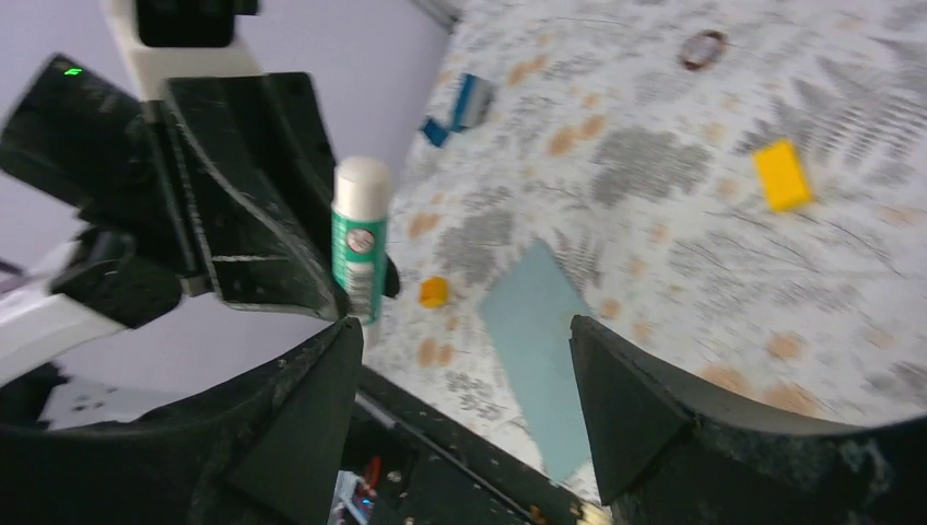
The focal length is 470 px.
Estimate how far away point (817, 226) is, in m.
0.313
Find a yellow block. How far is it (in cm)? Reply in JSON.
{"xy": [786, 190], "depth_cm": 32.6}
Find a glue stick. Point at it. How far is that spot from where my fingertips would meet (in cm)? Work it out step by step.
Where the fingertips would meet: at (465, 326), depth: about 14.9 cm
Glue stick: at (362, 174), depth: about 15.5 cm
Ahead = object depth - fingertip depth = 15.5 - 14.9 = 0.6 cm
Right of the fingertips: about -3.4 cm
Down from the fingertips: about -4.9 cm
Distance = sqrt(ahead^2 + right^2 + down^2) = sqrt(0.6^2 + (-3.4)^2 + (-4.9)^2) = 6.0 cm
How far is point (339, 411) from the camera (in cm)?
12.3
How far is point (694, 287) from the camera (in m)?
0.364
